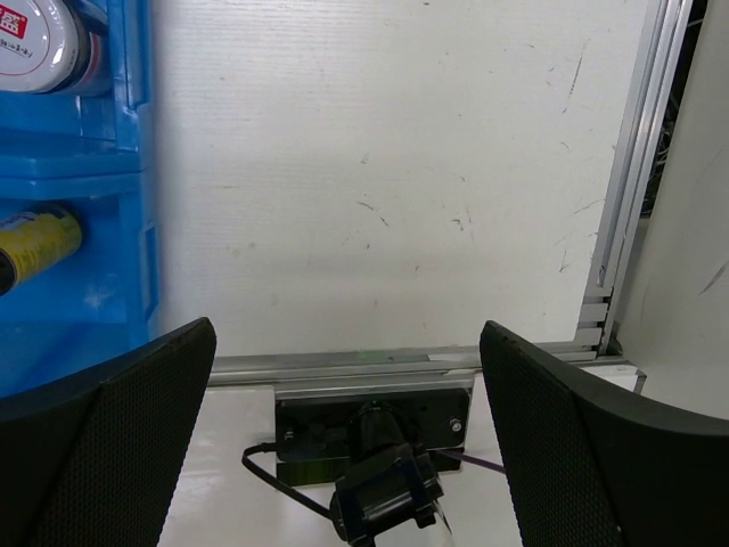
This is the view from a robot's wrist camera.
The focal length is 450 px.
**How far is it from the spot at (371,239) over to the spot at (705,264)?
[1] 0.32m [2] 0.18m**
1

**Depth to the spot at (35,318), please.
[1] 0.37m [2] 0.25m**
1

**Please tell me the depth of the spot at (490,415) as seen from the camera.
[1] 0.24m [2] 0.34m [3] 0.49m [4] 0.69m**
3

